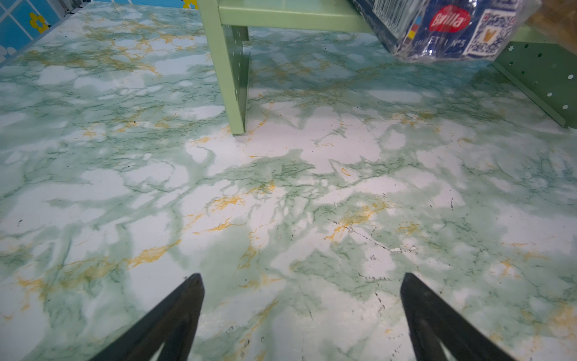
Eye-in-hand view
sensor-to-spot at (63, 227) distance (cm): 17
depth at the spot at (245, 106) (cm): 26
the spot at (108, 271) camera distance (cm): 15
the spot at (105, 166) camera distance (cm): 20
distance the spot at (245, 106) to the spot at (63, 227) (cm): 20
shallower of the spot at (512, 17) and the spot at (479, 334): spot at (479, 334)
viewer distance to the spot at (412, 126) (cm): 28
